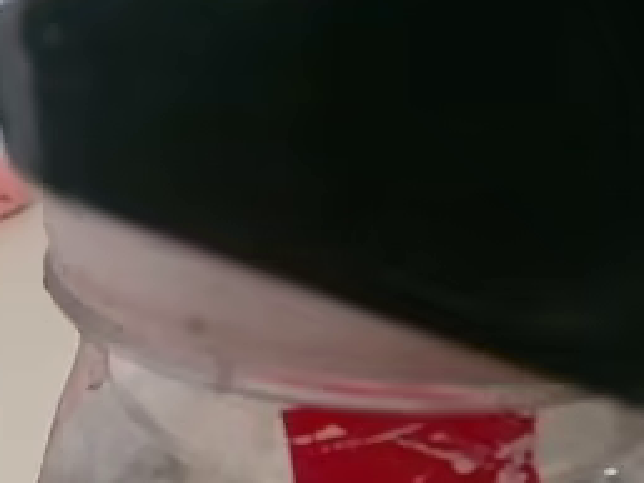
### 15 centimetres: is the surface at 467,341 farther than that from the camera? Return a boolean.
false

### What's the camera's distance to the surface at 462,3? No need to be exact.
6 centimetres

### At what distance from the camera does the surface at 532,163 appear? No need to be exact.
6 centimetres

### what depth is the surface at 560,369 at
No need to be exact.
6 centimetres

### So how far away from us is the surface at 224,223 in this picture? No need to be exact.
6 centimetres

